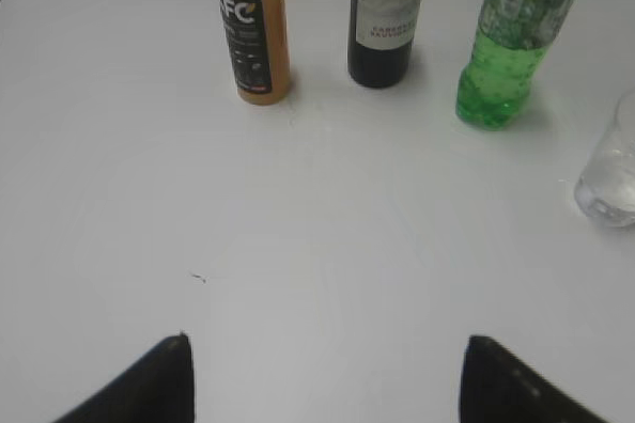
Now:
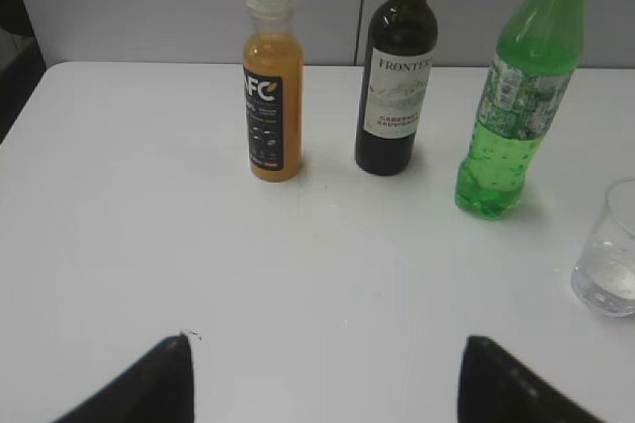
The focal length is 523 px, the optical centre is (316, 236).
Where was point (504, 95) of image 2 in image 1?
[508, 3]
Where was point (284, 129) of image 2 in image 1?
[269, 52]
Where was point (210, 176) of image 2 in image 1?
[196, 105]
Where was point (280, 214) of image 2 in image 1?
[274, 142]
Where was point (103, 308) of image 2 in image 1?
[107, 259]
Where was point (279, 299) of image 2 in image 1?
[280, 237]
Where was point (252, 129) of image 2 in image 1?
[235, 53]
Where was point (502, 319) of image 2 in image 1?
[504, 240]
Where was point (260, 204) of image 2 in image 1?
[252, 133]
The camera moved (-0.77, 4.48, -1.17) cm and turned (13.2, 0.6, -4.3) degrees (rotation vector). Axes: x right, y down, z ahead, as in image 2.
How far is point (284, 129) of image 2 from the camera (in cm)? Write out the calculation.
In image 1: (269, 52)
Lens distortion: small
Without the rotation = (269, 52) rotated by (-13.2, -0.6, 4.3) degrees = (275, 176)
Disparity in y = 176 − 129 = 47 px
Pixels from centre = 176 − 236 = -60 px
Depth = (focal length × move down − pixels from centre × move ahead) / disparity = (523 × 4.48 − (-60) × (-1.17)) / 47 = (2343.04 − 70.2) / 47 = 2272.84 / 47 = 48.4 cm
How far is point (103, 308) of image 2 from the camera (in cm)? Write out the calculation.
In image 1: (107, 259)
Lens distortion: small
Without the rotation = (107, 259) rotated by (-13.2, -0.6, 4.3) degrees = (87, 367)
Disparity in y = 367 − 308 = 59 px
Pixels from centre = 367 − 236 = 131 px
Depth = (focal length × move down − pixels from centre × move ahead) / disparity = (523 × 4.48 − 131 × (-1.17)) / 59 = (2343.04 − (-153.27)) / 59 = 2496.31 / 59 = 42.3 cm
